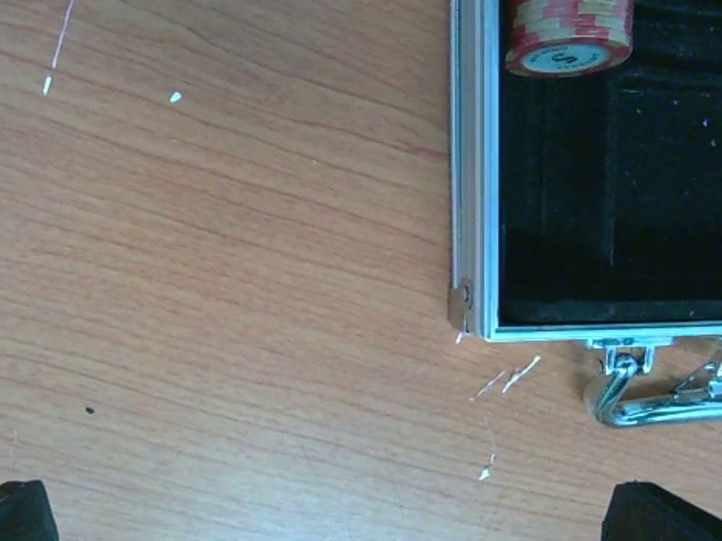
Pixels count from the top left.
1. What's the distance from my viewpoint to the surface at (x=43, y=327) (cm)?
I'd say 19.2 cm.
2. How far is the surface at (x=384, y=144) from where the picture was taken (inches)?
8.6 in or so.
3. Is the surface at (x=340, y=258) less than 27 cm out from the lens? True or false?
True.
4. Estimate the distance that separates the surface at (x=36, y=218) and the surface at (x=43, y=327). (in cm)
About 3.6 cm.
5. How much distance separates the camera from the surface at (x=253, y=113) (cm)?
20.6 cm or so.
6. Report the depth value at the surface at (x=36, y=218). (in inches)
7.5 in from the camera.
